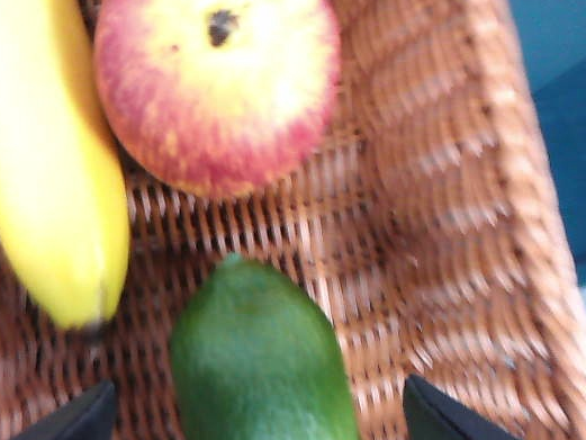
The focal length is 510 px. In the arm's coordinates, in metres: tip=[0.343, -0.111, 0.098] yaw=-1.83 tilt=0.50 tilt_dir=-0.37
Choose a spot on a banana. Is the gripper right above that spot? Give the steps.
Banana: pixel (41, 156)
Spot straight below the gripper: (263, 388)
Gap right in the image ≈ -0.063 m
Gap up in the image ≈ 0.065 m
Image right, in the arm's axes = (cos(yaw), sin(yaw)) = (cos(-1.83), sin(-1.83)) = (-0.256, -0.967)
Image up, in the arm's axes = (-sin(yaw), cos(yaw)) = (0.967, -0.256)
Move = gap right × image right + gap up × image up = -0.063 × (-0.256, -0.967) + 0.065 × (0.967, -0.256) = (0.079, 0.044) m
Goal = tip + move = (0.343, -0.111) + (0.079, 0.044) = (0.422, -0.067) m
Length of the move = √(0.079² + 0.044²) = 0.090 m
Lined up (within 0.02 m)? 0.090 ≥ 0.02, so no
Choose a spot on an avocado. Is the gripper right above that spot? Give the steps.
Avocado: pixel (267, 405)
Spot straight below the gripper: (263, 388)
Gap right in the image ≈ 0.001 m
Gap up in the image ≈ -0.004 m
Image right, in the arm's axes = (cos(yaw), sin(yaw)) = (cos(-1.83), sin(-1.83)) = (-0.256, -0.967)
Image up, in the arm's axes = (-sin(yaw), cos(yaw)) = (0.967, -0.256)
Move = gap right × image right + gap up × image up = 0.001 × (-0.256, -0.967) + (-0.004) × (0.967, -0.256) = (-0.004, 0.000) m
Goal = tip + move = (0.343, -0.111) + (-0.004, 0.000) = (0.339, -0.111) m
Length of the move = √((-0.004)² + 0.000²) = 0.004 m
Lined up (within 0.02 m)? 0.004 < 0.02, so yes
